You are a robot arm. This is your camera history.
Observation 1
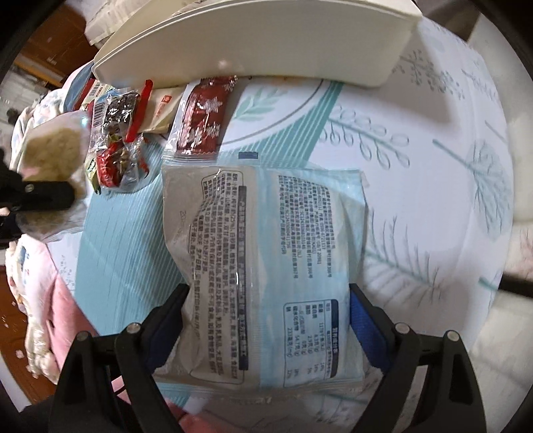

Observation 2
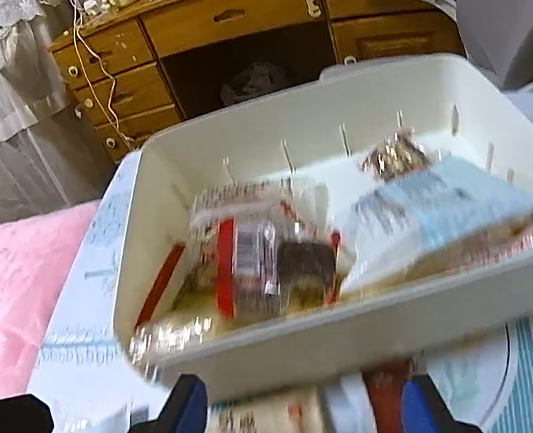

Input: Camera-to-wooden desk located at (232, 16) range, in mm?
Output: About 1074 mm
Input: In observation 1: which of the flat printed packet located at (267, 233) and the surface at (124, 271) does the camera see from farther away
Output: The surface at (124, 271)
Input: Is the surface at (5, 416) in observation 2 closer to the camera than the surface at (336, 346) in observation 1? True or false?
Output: False
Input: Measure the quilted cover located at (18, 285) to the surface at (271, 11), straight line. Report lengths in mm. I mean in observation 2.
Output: About 870 mm
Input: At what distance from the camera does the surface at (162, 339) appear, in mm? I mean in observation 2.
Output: About 256 mm
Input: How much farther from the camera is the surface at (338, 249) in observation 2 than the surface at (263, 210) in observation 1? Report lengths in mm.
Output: 199 mm
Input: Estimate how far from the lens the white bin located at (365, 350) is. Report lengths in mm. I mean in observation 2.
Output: About 252 mm
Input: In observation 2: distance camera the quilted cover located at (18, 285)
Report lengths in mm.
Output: About 685 mm
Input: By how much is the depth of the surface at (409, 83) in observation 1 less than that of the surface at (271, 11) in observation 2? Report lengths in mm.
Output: 943 mm
